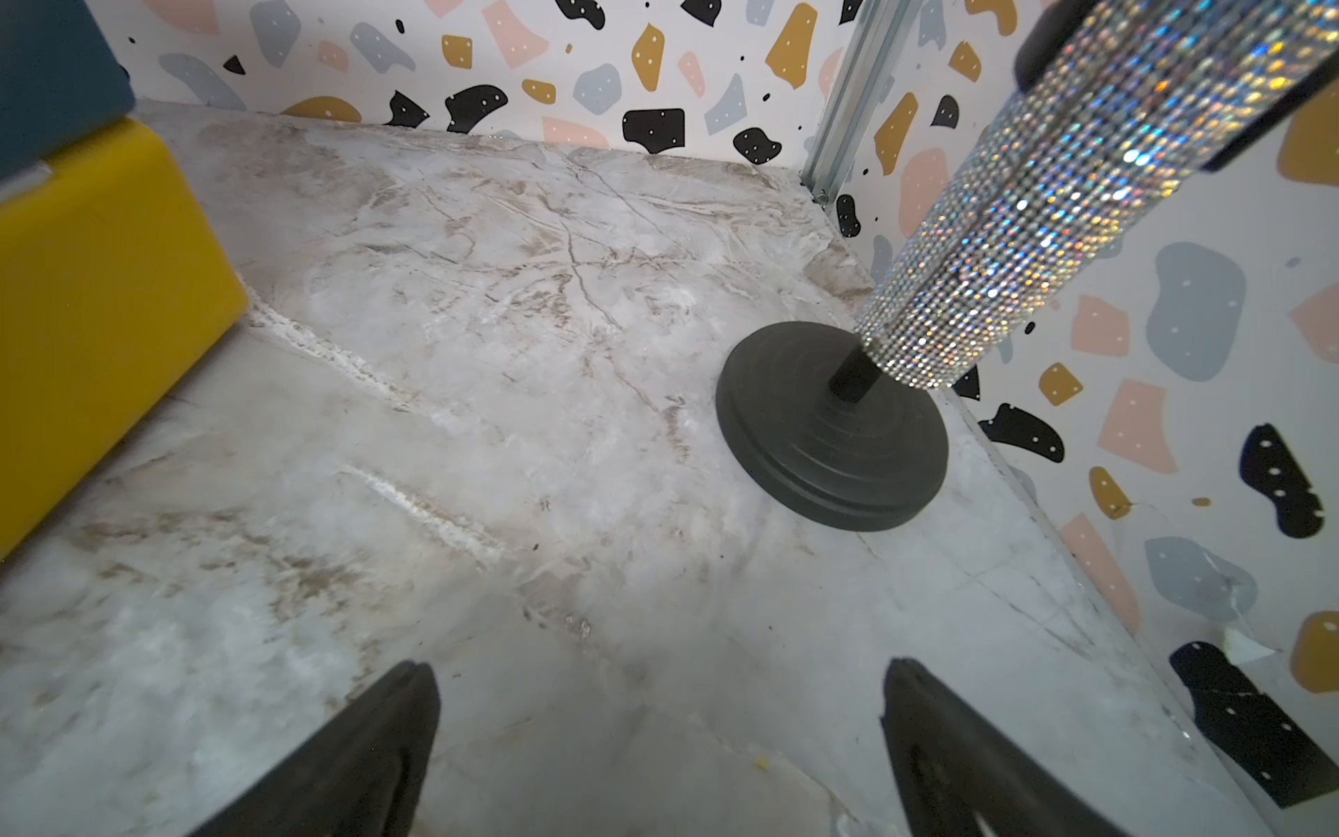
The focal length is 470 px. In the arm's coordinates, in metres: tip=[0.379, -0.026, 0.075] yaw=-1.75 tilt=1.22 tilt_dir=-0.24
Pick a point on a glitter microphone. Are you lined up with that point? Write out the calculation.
Glitter microphone: at (1014, 217)
Spot straight below the gripper: (630, 746)
Offset right in the image ~ 0.070 m
Offset up in the image ~ 0.077 m
Image right, in the arm's axes = (cos(yaw), sin(yaw)) = (cos(-1.75), sin(-1.75)) = (-0.178, -0.984)
Image up, in the arm's axes = (-sin(yaw), cos(yaw)) = (0.984, -0.178)
Move = offset right * image right + offset up * image up = 0.070 * (-0.178, -0.984) + 0.077 * (0.984, -0.178) = (0.063, -0.083) m
New position = tip + move = (0.379, -0.026) + (0.063, -0.083) = (0.442, -0.109) m
Distance to move = sqrt(0.063**2 + (-0.083)**2) = 0.104 m
Lined up (within 0.02 m)? 0.104 >= 0.02, so no
